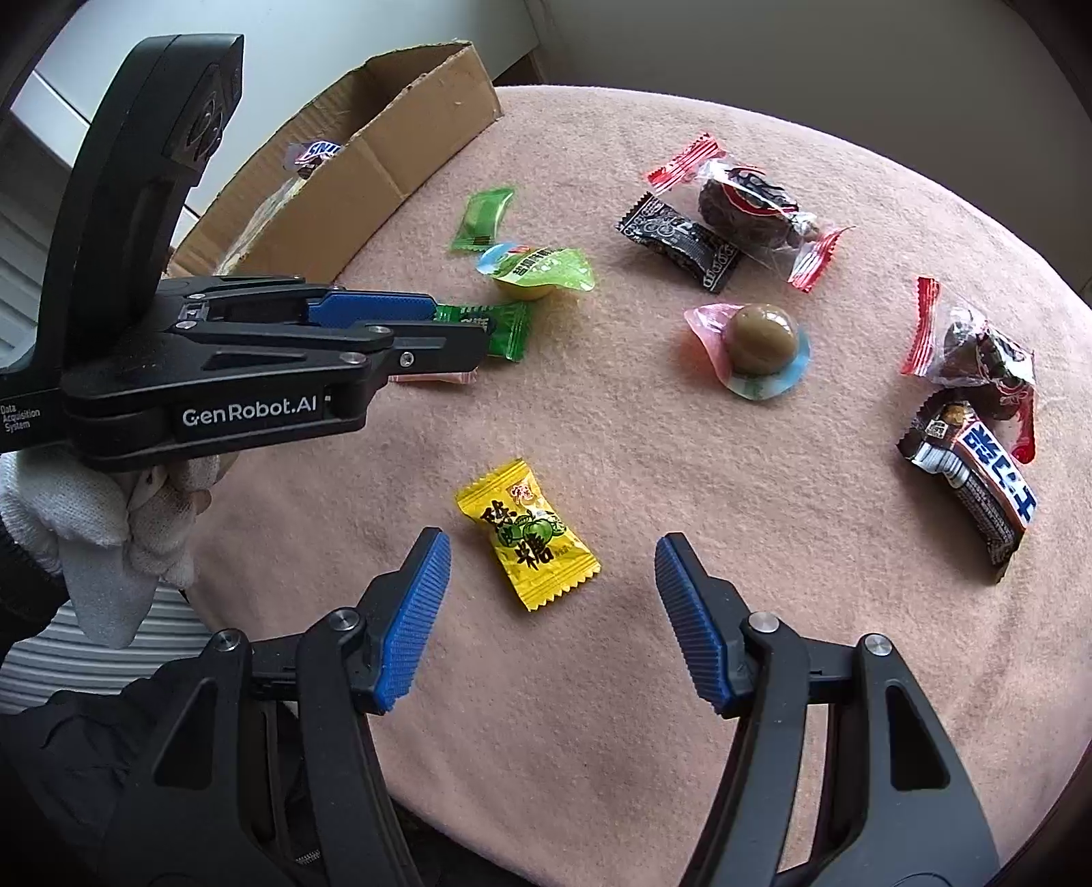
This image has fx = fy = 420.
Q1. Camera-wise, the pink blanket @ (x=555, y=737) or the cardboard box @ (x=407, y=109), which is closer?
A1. the pink blanket

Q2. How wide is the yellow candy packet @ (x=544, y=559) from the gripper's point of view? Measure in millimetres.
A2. 24 millimetres

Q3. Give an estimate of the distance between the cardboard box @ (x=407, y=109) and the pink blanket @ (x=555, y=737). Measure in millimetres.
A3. 303 millimetres

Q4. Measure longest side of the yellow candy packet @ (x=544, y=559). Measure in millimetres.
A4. 47 millimetres

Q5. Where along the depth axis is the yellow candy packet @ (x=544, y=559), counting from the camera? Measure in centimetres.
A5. 13.3 centimetres

